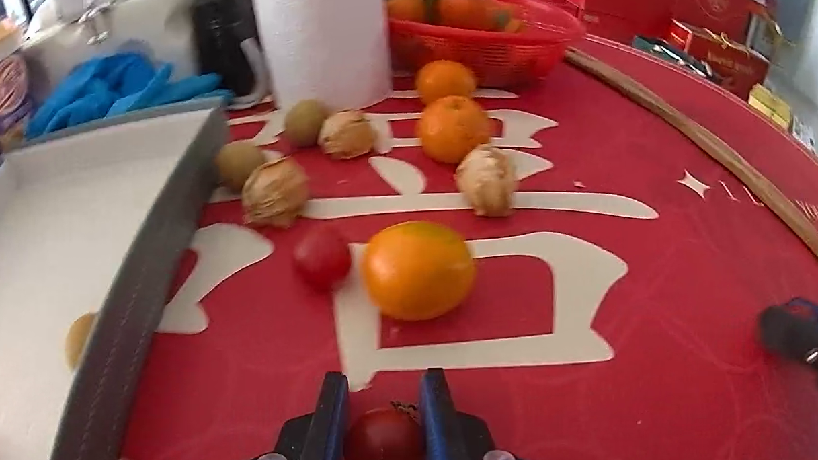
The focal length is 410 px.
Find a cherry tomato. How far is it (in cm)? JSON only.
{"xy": [385, 439], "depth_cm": 10.5}
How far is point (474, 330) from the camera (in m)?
0.143
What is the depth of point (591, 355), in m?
0.133
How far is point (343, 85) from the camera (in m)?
0.232
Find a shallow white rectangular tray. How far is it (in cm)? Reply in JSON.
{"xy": [34, 254], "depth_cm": 17.8}
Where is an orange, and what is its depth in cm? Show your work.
Location: (419, 272)
Edges: (367, 290), (468, 250)
Apparent size = sqrt((468 - 367)**2 + (290 - 250)**2) = 109 px
Real size ~ 3.5 cm
Depth = focal length * real size / apparent size = 410 * 3.5 / 109 = 13.2 cm
